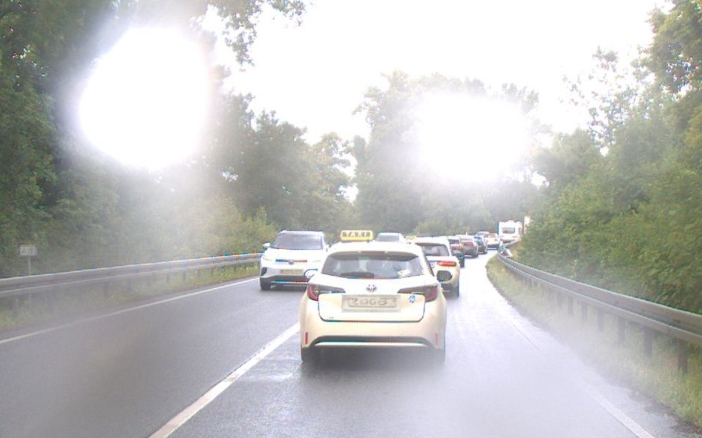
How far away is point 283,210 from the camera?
2797 inches

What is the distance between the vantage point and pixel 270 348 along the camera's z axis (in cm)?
1635

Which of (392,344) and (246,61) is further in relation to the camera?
(246,61)

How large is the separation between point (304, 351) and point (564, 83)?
4759 centimetres

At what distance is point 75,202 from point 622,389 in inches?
1020

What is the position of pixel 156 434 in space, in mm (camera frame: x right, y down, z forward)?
(-1479, 1565, 9167)

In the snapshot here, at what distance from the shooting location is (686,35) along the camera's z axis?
18984 mm

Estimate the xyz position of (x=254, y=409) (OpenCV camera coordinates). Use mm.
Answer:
(-839, 1588, 10482)

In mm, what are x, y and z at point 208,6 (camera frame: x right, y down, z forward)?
(-7354, -10533, 62757)

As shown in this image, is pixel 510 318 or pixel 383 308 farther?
pixel 510 318

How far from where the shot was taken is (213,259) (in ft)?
145

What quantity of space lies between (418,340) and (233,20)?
1833 inches

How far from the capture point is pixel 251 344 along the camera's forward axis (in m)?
17.0

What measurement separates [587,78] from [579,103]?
2057 millimetres

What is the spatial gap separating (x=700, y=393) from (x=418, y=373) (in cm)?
371

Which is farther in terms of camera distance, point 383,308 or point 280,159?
point 280,159

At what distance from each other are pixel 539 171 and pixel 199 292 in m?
41.9

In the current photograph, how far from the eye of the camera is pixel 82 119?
32106mm

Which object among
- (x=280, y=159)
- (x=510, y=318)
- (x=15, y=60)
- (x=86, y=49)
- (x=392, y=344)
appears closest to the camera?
(x=392, y=344)

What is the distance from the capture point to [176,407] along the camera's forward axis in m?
10.7

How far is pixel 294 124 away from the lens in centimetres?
7150

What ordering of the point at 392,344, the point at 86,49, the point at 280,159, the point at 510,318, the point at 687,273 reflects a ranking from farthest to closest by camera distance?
the point at 280,159 > the point at 86,49 > the point at 510,318 > the point at 687,273 > the point at 392,344

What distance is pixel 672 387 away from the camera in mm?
11221
